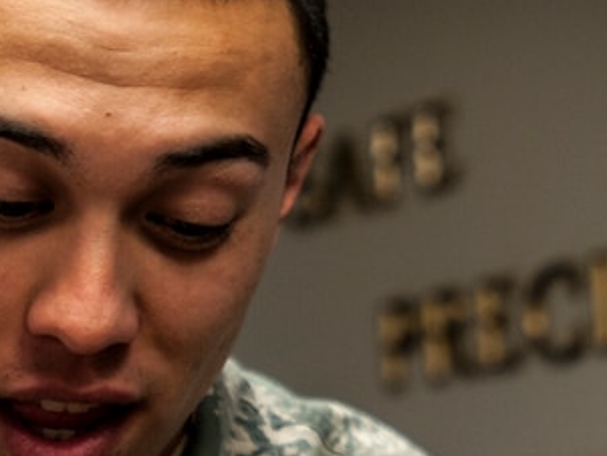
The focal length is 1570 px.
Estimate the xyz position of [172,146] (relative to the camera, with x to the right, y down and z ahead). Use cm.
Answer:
(-10, -6, 124)

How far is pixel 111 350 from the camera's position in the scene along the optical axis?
1248 mm

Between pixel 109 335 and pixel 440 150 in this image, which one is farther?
pixel 440 150

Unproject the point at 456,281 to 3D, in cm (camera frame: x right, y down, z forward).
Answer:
(40, 14, 419)

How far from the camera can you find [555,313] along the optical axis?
12.8ft

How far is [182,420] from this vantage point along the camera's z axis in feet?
4.51

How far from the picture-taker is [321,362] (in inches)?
182

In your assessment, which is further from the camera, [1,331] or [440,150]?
[440,150]

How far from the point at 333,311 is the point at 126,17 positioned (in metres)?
3.36

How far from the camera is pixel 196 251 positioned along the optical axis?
131 cm

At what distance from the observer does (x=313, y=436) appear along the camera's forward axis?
1.72 m

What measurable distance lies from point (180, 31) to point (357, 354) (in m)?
3.26

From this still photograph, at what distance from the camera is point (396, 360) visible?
14.2 feet

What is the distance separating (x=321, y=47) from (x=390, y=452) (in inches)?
19.0

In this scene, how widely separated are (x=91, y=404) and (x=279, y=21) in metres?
0.37

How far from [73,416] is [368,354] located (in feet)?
10.5

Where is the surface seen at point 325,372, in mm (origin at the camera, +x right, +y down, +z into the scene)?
(65, 421, 4598)

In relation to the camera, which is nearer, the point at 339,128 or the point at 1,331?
the point at 1,331

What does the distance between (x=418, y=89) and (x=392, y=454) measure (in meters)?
2.74

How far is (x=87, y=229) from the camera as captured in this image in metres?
1.23

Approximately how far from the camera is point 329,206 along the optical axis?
15.2 ft
